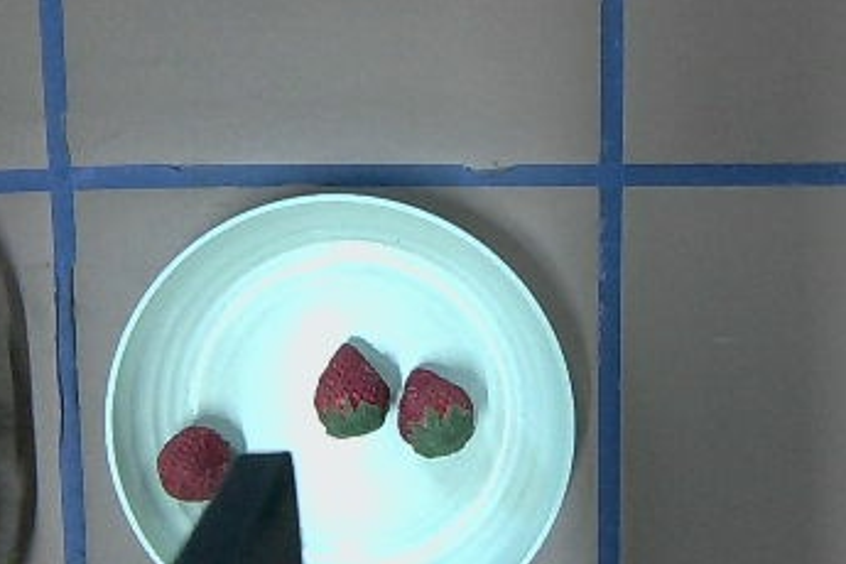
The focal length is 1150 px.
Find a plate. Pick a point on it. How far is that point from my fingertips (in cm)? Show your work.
Where the fingertips would meet: pixel (638, 486), depth: about 15.9 cm
Plate: pixel (415, 543), depth: about 51.1 cm
Ahead = object depth - fingertip depth = 51.1 - 15.9 = 35.2 cm
Right of the fingertips: about -7.4 cm
Down from the fingertips: about 11.0 cm
Straight-line distance = sqrt(ahead^2 + right^2 + down^2) = sqrt(35.2^2 + (-7.4)^2 + 11.0^2) = 37.6 cm
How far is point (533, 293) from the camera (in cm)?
50.5
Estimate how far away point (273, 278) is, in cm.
49.5
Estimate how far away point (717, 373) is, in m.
0.509
